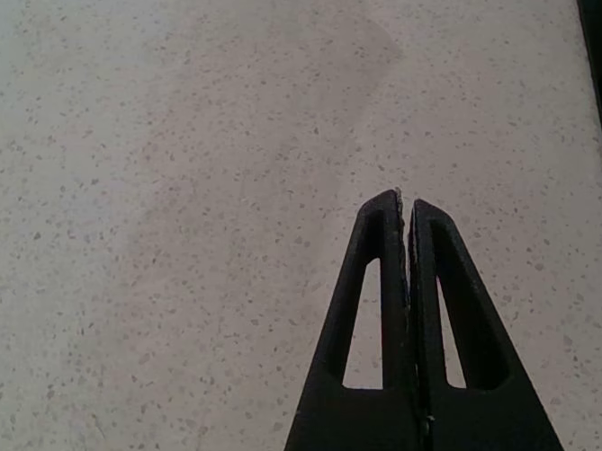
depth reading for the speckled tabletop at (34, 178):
333 mm
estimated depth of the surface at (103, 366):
277 mm
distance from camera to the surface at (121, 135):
343 mm
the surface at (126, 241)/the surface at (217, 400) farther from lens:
the surface at (126, 241)
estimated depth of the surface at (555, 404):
252 mm
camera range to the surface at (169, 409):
265 mm
